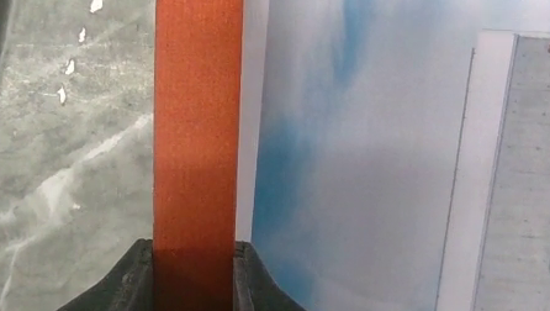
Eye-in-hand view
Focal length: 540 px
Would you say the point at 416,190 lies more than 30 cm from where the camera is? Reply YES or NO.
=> NO
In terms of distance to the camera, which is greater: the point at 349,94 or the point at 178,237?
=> point at 349,94
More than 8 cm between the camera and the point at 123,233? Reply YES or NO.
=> YES
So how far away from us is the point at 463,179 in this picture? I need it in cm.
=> 17.3
